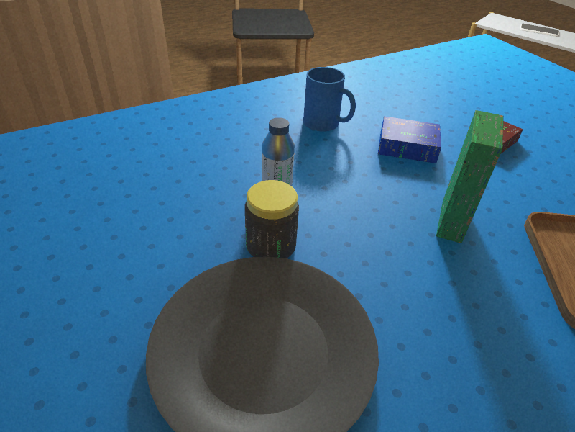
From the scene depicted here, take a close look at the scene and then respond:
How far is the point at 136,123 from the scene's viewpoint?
87.1 centimetres

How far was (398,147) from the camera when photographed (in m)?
0.81

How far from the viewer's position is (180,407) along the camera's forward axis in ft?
1.46

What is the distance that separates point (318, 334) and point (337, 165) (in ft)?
1.17

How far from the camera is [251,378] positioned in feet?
1.58

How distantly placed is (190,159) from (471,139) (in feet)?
1.52

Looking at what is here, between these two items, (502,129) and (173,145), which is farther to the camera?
(173,145)

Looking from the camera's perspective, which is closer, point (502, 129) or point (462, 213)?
point (502, 129)

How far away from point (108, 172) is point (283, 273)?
0.37 meters

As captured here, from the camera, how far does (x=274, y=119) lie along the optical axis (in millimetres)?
660

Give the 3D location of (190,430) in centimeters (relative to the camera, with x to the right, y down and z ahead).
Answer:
(-9.4, 20.5, 42.5)

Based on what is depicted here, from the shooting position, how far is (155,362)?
47.6 centimetres

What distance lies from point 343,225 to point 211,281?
8.91 inches

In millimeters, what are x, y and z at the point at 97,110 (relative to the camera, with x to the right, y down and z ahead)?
(-839, -465, 1955)

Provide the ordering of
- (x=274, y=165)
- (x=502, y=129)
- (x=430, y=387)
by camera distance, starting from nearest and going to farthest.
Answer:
(x=430, y=387), (x=502, y=129), (x=274, y=165)

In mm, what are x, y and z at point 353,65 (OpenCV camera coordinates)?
(169, -382, 1123)

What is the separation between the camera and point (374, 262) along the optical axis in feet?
2.04

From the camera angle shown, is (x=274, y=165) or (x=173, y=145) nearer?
(x=274, y=165)

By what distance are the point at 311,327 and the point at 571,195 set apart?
0.54m

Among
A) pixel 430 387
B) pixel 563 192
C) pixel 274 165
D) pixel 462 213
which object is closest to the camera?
pixel 430 387

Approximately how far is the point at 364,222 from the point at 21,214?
0.52 m

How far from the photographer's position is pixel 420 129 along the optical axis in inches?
32.75

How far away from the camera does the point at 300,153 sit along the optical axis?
817mm
